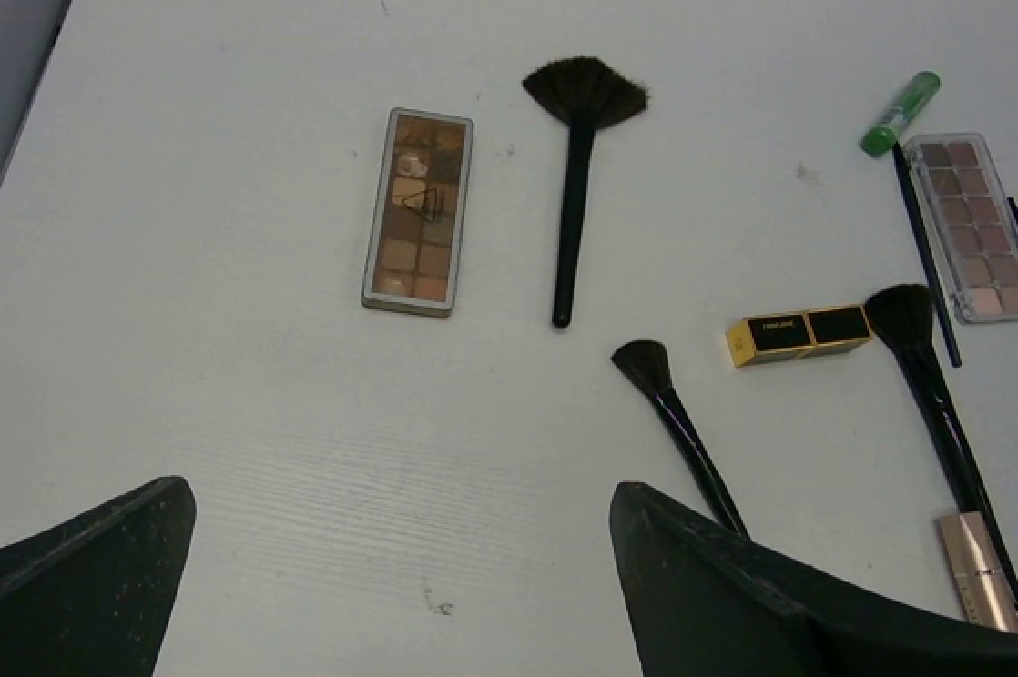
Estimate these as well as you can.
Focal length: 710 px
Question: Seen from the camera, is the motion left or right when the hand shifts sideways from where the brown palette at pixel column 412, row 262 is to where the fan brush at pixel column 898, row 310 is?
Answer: Right

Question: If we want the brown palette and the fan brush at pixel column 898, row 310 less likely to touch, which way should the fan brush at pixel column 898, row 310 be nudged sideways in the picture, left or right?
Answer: Right

